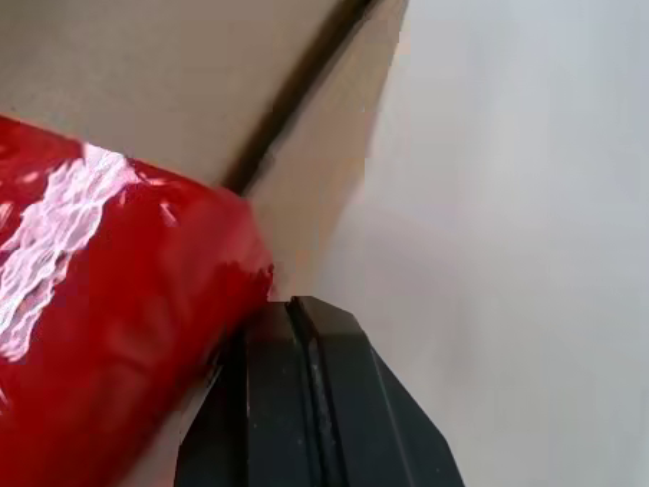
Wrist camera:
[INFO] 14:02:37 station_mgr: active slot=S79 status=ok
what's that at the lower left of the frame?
A shiny red item, plastic-looking
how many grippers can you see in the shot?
There is one gripper.
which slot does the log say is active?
S79
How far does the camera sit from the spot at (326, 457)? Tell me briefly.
It's 5.9 cm away.
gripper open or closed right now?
Closed, jaws together
